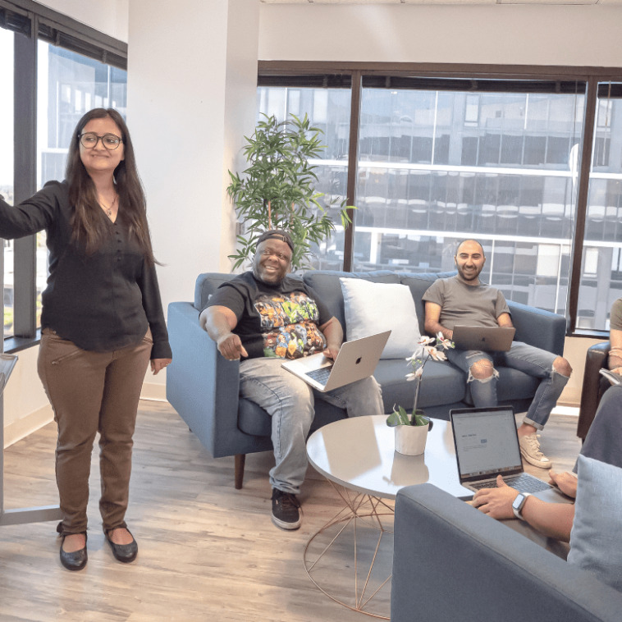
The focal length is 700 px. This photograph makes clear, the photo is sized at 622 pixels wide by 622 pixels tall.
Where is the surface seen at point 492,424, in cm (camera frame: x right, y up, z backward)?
(55, -35, -215)

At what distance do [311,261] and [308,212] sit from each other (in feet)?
1.41

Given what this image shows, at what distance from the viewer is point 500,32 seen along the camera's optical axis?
4.67 meters

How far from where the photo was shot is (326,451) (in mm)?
2482

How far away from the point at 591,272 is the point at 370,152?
69.2 inches

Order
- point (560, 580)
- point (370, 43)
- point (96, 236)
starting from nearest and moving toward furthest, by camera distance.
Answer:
point (560, 580), point (96, 236), point (370, 43)

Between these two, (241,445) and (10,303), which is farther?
(10,303)

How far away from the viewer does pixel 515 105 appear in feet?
15.9

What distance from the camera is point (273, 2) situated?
4750mm

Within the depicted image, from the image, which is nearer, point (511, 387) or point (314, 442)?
point (314, 442)

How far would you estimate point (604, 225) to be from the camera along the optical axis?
4.86m

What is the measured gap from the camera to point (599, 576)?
131 cm

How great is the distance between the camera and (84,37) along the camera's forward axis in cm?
397

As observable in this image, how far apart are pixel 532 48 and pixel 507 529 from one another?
4051 millimetres

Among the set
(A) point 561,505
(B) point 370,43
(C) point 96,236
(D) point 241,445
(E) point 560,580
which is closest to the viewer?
(E) point 560,580

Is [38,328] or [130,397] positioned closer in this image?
[130,397]

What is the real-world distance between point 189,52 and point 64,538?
2821 mm

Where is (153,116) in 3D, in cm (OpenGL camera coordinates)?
(-94, 115, -418)

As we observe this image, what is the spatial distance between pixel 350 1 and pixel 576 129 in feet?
5.75

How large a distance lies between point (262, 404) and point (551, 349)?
70.4 inches

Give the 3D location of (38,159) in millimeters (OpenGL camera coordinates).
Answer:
(-1480, 824, -3836)

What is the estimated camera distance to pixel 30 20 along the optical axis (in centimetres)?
351

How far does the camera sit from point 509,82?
4.81 m
